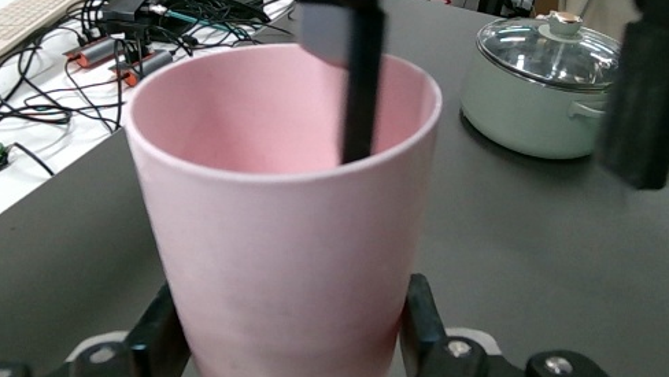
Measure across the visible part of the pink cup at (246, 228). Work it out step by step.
True size ≈ 5.6 cm
Edge pixels: (148, 210), (413, 259)
Apparent size = √((413 - 148)² + (259 - 210)²) = 269 px
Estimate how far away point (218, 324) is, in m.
0.113
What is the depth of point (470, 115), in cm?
84.7
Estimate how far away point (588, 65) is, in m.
0.750
